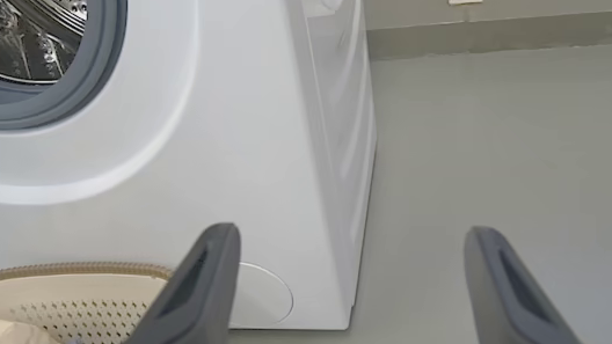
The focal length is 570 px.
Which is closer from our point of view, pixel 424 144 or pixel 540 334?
pixel 540 334

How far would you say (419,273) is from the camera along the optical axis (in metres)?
0.697

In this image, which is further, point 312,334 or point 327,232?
point 312,334

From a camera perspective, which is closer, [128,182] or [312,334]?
[128,182]

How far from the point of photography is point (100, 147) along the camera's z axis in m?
0.541

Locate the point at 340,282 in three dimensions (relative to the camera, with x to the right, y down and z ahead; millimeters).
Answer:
(34, 110, 583)

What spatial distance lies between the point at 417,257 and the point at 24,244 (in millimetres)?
443

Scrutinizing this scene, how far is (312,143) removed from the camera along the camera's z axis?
47.8 cm

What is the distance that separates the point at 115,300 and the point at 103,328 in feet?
0.156

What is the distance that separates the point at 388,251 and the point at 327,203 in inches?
9.40

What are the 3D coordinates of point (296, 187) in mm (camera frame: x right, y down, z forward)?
(-9, 13, 505)

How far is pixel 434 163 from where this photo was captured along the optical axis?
86.9 centimetres

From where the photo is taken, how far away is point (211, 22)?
0.425m

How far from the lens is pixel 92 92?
511mm

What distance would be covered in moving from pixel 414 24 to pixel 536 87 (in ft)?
0.913

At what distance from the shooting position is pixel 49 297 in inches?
24.88

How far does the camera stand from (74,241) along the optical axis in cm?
60.2

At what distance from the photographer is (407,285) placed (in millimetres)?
684

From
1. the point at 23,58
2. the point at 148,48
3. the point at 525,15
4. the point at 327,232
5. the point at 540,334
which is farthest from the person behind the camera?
the point at 525,15

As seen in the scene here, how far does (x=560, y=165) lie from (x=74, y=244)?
2.108 ft

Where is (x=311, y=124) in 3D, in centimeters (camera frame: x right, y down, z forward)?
(0.4, -3.9, 47.4)

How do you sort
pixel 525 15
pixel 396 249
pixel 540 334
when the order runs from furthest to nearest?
pixel 525 15 → pixel 396 249 → pixel 540 334

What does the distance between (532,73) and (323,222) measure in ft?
2.289
